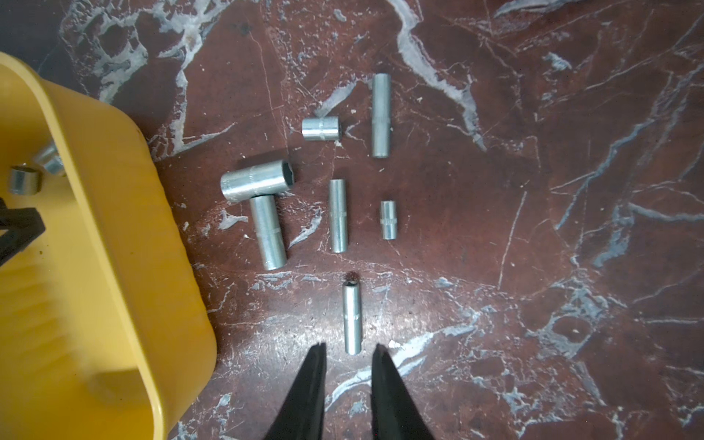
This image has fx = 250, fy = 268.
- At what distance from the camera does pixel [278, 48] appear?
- approx. 17.2cm
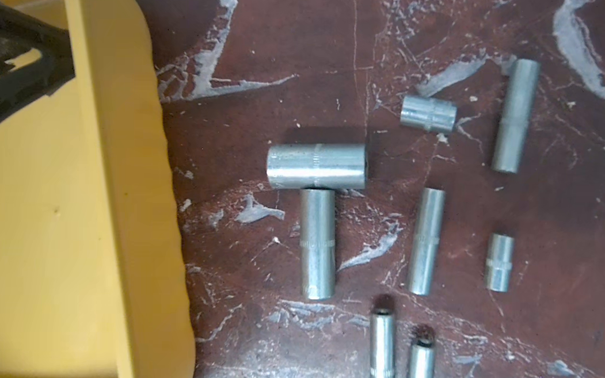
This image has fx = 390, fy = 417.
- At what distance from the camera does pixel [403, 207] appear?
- approx. 18.6cm
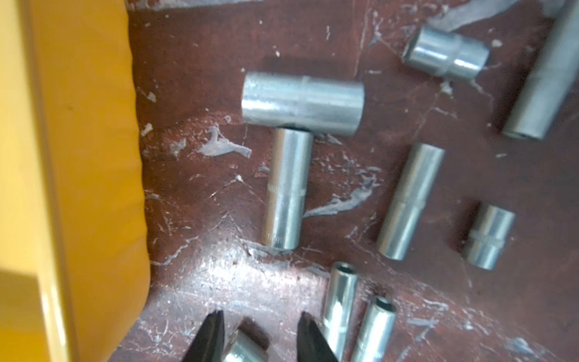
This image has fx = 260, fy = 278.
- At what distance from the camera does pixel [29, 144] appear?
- approx. 5.6cm
